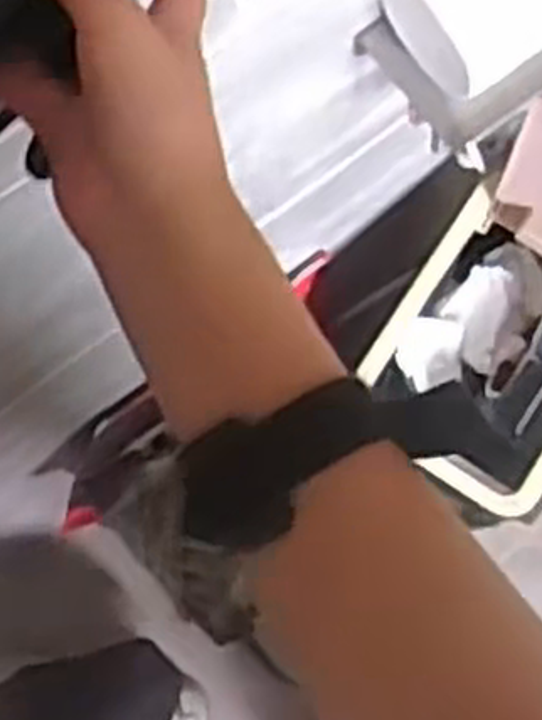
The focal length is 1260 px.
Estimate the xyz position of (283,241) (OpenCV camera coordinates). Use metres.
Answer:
(0.010, -0.095, 0.998)

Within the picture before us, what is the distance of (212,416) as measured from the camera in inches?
14.68

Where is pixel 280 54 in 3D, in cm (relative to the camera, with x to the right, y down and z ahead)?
(0.5, -16.5, 66.3)

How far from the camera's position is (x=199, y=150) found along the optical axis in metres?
0.383

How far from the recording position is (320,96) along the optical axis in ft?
2.483

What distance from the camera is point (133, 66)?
38.0 cm

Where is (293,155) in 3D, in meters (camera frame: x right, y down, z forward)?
(0.015, -0.133, 0.806)

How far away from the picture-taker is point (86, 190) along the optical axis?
1.263ft

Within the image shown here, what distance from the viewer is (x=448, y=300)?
113.3 cm

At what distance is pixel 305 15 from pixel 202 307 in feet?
1.066

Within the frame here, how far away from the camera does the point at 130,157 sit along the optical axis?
0.376 m

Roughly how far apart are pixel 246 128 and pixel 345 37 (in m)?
0.083

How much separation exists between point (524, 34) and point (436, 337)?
0.487 meters

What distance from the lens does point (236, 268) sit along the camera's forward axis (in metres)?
0.377

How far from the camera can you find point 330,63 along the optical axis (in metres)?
0.727

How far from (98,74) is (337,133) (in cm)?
48.7
